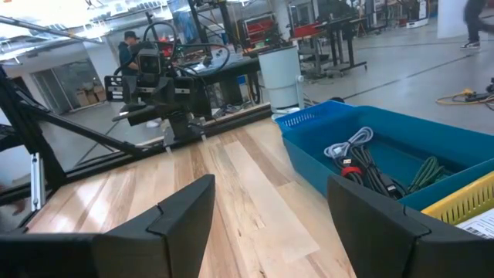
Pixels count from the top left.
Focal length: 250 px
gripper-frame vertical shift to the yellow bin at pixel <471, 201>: 8.7 cm down
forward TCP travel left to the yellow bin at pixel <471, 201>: 11.3 cm
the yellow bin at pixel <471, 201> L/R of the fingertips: right
